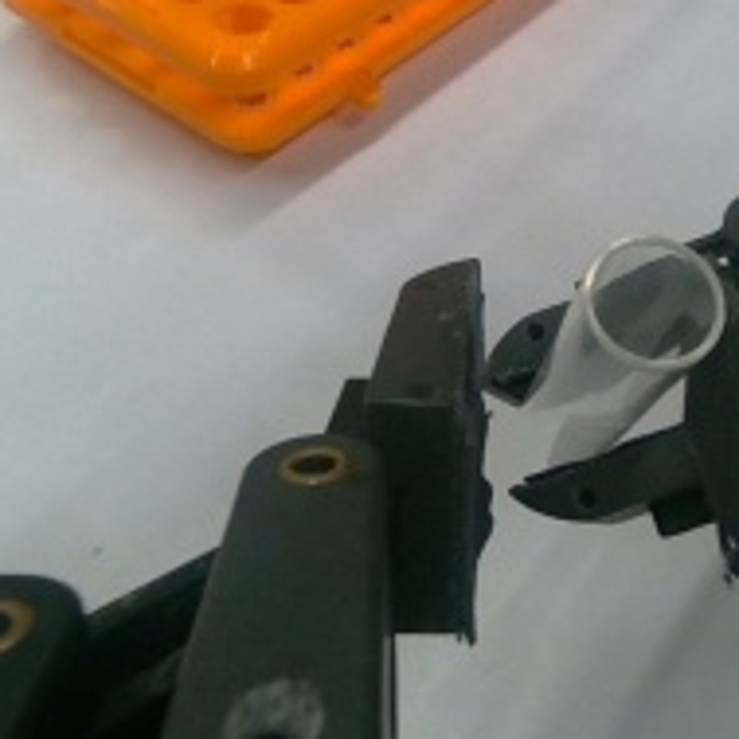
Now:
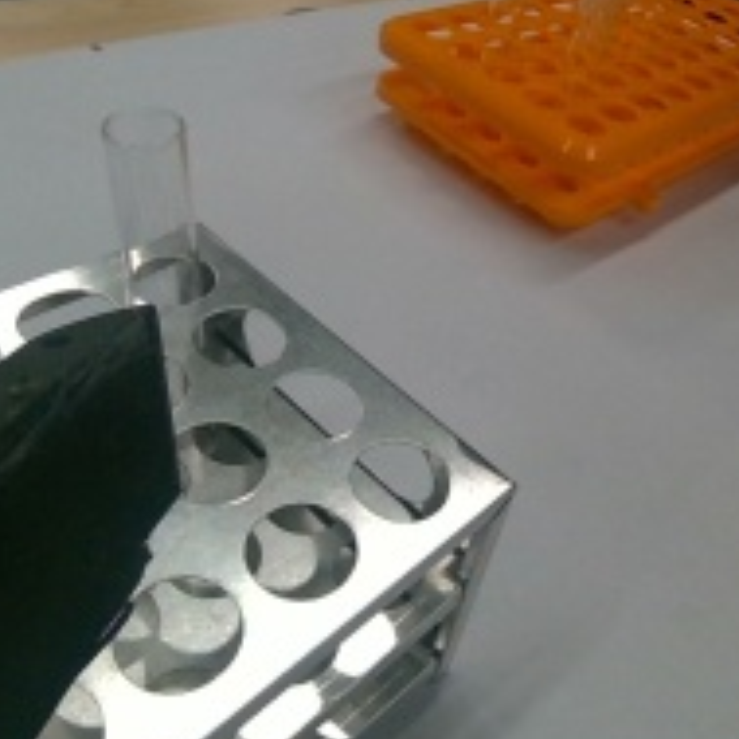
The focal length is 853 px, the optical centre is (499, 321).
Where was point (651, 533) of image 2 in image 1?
hidden
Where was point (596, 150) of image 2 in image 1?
[253, 55]
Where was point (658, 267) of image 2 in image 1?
[388, 180]
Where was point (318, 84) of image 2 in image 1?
out of view
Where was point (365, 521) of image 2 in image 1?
out of view
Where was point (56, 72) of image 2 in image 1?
out of view
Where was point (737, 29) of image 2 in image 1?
out of view
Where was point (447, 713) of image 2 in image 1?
out of view
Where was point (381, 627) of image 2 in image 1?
out of view
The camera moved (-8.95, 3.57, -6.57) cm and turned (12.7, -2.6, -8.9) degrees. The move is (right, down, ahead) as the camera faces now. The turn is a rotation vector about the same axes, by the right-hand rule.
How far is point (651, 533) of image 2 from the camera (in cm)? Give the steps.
Same point in image 1: hidden, so can't triangulate
Estimated depth ≈ 25.5 cm
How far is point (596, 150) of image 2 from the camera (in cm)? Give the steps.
Same point in image 1: (253, 55)
Lens distortion: small
Without the rotation = (253, 55) rotated by (-12.7, 2.6, 8.9) degrees = (332, 224)
Parallax in x = 332 - 596 = -264 px
Pixels from centre = 332 - 499 = -167 px
Depth = (focal length * move right - pixels from centre * move ahead) / parallax = (853 * (-8.95) - (-167) * (-6.57)) / (-264) = (-7634.35 - 1097.19) / (-264) = -8731.54 / (-264) = 33.1 cm
